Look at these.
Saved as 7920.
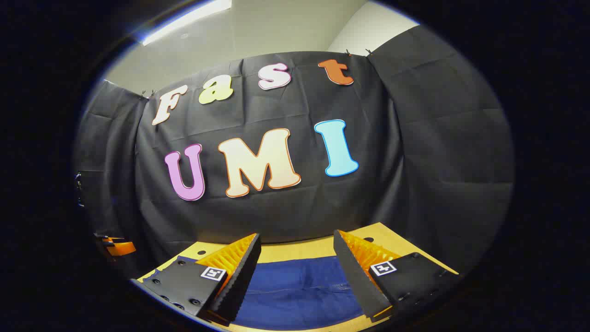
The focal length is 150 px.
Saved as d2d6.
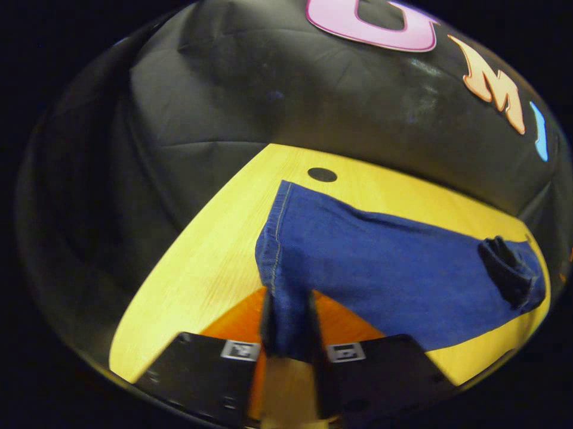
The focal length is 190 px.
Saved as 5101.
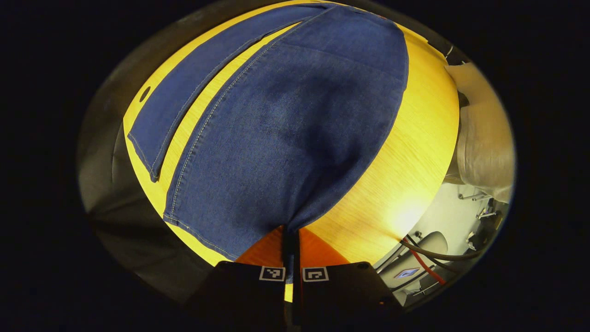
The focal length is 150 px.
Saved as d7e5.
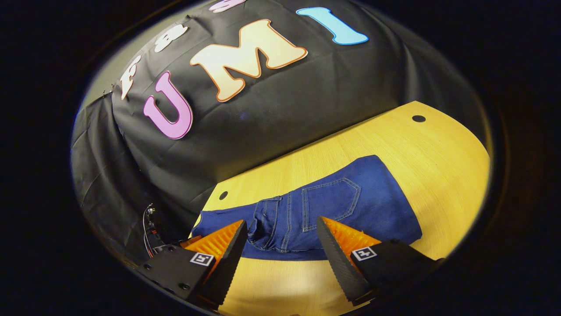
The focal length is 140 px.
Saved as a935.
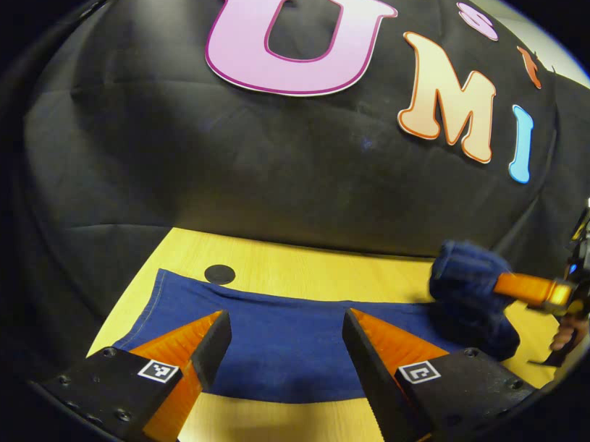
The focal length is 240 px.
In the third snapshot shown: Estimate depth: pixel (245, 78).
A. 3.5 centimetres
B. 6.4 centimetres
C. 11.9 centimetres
C. 11.9 centimetres
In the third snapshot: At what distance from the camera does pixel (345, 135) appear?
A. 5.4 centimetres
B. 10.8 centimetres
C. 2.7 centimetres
B. 10.8 centimetres
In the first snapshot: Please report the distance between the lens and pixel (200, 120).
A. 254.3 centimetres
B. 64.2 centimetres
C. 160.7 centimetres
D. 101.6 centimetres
B. 64.2 centimetres
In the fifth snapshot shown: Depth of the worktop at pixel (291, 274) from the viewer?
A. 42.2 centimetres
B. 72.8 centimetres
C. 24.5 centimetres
A. 42.2 centimetres
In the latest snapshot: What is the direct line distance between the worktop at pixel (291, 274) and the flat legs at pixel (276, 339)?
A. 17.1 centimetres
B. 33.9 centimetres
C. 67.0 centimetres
A. 17.1 centimetres
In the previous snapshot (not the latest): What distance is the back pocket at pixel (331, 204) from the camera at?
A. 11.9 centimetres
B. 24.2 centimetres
B. 24.2 centimetres
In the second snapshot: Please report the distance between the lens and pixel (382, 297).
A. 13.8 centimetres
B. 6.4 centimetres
A. 13.8 centimetres
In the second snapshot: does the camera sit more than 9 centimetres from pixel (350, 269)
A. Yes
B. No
A. Yes
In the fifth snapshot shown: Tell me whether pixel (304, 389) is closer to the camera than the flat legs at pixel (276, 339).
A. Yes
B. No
A. Yes
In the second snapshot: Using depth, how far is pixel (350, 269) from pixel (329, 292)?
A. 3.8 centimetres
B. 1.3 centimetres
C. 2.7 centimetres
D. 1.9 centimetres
A. 3.8 centimetres
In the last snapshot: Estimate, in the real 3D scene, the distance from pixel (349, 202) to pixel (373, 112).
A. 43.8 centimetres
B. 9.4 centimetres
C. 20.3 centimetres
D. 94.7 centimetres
C. 20.3 centimetres
